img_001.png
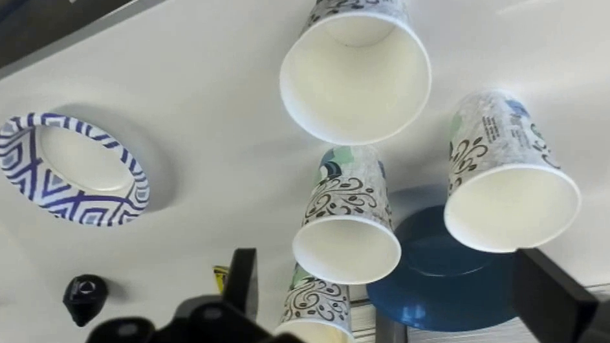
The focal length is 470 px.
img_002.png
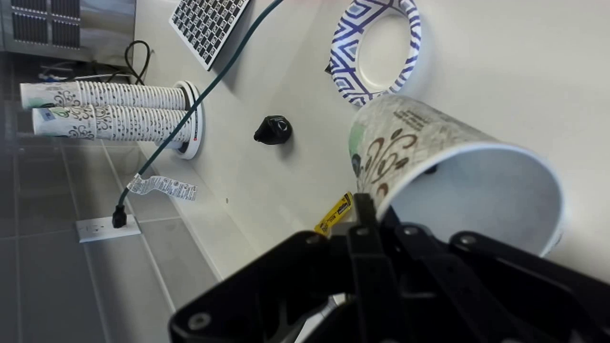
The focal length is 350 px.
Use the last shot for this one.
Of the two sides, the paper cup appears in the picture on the left.
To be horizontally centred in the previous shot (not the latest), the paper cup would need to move left.
